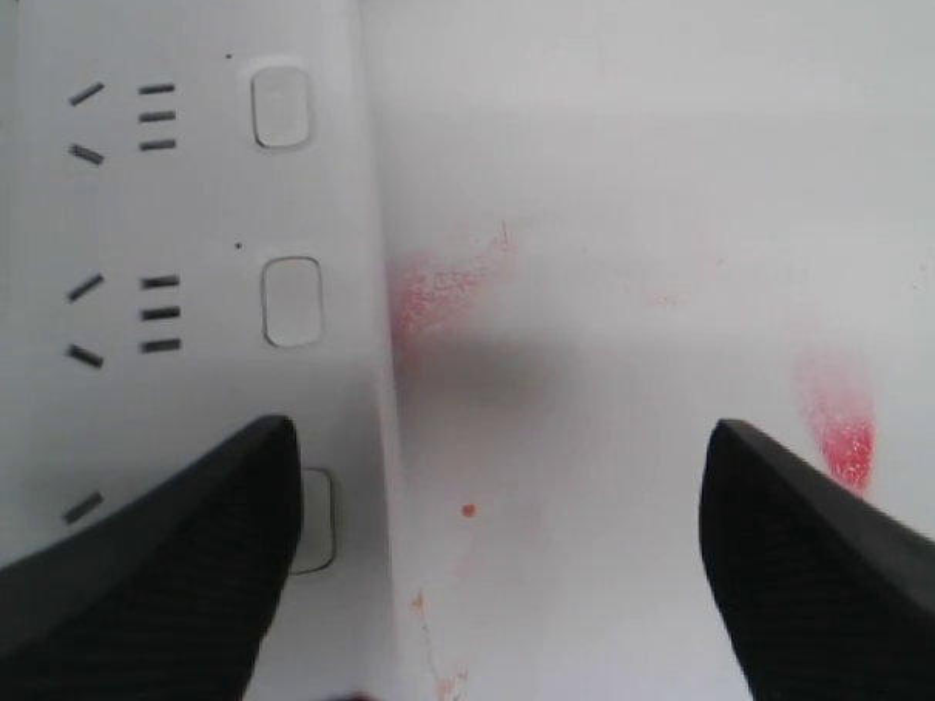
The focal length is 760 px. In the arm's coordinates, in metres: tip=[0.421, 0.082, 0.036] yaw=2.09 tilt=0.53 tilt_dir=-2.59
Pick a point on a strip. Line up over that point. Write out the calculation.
Strip: pixel (97, 280)
Spot straight below the gripper: (498, 489)
Error right in the image ~ -0.079 m
Error up in the image ~ 0.042 m
Image right, in the arm's axes = (cos(yaw), sin(yaw)) = (cos(2.09), sin(2.09)) = (-0.496, 0.868)
Image up, in the arm's axes = (-sin(yaw), cos(yaw)) = (-0.868, -0.496)
Move = error right * image right + error up * image up = -0.079 * (-0.496, 0.868) + 0.042 * (-0.868, -0.496) = (0.003, -0.089) m
New position = tip + move = (0.421, 0.082) + (0.003, -0.089) = (0.424, -0.007) m
Length of the move = sqrt(0.003**2 + (-0.089)**2) = 0.089 m
Lined up before the move (within 0.02 m)? 0.089 >= 0.02, so no
